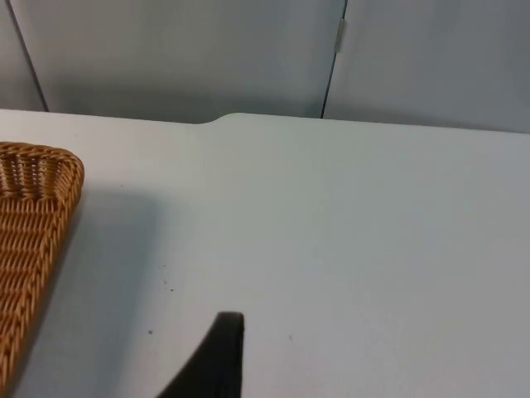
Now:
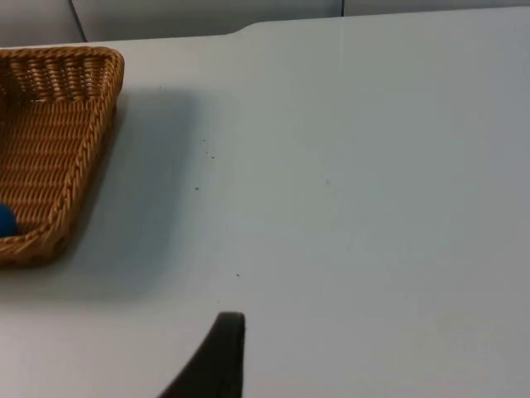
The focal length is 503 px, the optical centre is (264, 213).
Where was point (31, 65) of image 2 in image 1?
out of view
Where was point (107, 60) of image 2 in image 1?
[64, 165]
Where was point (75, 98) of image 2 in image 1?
[25, 195]
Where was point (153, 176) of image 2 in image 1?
[104, 311]
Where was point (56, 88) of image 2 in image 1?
[4, 182]
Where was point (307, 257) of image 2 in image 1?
out of view
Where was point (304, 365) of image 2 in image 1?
out of view
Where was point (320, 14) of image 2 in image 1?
[298, 106]
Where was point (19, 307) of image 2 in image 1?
out of view
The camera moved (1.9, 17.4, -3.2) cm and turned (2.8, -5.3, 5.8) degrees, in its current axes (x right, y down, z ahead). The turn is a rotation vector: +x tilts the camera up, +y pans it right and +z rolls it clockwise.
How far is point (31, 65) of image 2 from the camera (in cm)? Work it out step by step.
In image 1: out of view, so can't triangulate
Estimated depth ~ 60.7 cm
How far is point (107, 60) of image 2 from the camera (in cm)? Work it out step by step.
In image 1: (64, 165)
Lens distortion: small
Corrected for the turn = (64, 165) rotated by (-2.8, 5.3, -5.8) degrees = (114, 208)
Disparity in y = 208 - 60 = 148 px
Pixels from centre = 208 - 213 = -5 px
Depth = (focal length * move down - pixels from centre * move ahead) / disparity = (503 * 17.4 - (-5) * (-3.2)) / 148 = (8752.2 - 16) / 148 = 8736.2 / 148 = 59.0 cm
